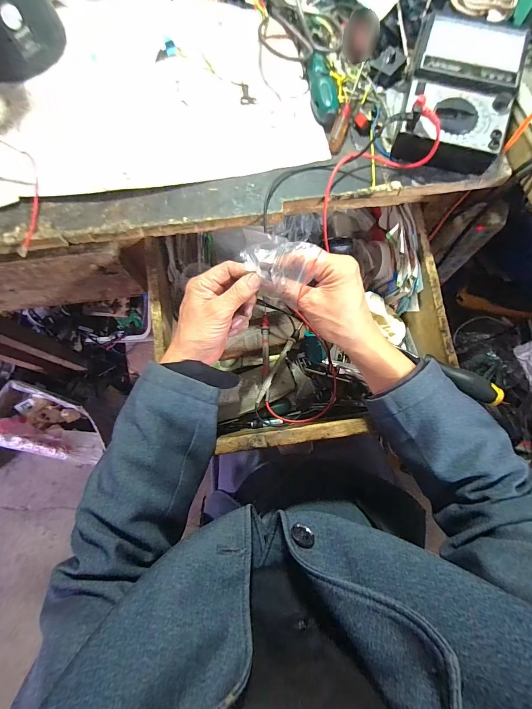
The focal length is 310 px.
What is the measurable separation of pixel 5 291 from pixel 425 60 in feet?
2.066

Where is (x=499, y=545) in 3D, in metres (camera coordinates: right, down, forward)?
(0.201, 0.164, 0.263)

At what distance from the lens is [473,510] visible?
12.32 inches

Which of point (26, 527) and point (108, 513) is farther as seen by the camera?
point (26, 527)

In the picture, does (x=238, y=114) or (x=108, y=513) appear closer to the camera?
(x=108, y=513)

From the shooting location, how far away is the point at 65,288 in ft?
1.584

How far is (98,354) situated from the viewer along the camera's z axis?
3.137 feet

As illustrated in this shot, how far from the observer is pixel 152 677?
20.3cm

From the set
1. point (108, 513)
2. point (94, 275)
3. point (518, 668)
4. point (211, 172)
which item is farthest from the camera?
point (94, 275)

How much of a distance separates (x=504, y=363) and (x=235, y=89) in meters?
0.645

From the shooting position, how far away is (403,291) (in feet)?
1.485

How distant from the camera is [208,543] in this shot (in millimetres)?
285

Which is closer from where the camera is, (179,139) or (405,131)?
(405,131)

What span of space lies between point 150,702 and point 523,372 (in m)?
0.686

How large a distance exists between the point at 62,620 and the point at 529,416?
0.753 meters

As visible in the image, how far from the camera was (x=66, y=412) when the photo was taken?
95.8 centimetres

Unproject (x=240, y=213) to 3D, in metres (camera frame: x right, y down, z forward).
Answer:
(-0.029, -0.157, 0.342)

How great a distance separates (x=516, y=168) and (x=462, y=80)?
12.5 cm

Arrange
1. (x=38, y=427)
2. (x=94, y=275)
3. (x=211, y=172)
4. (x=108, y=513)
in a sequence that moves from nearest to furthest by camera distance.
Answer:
(x=108, y=513)
(x=211, y=172)
(x=94, y=275)
(x=38, y=427)

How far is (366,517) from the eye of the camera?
462 mm

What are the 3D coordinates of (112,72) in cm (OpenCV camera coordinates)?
(-20.1, -36.8, 39.9)

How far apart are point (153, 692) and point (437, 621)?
189 mm

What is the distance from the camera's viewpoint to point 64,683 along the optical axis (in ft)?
0.645
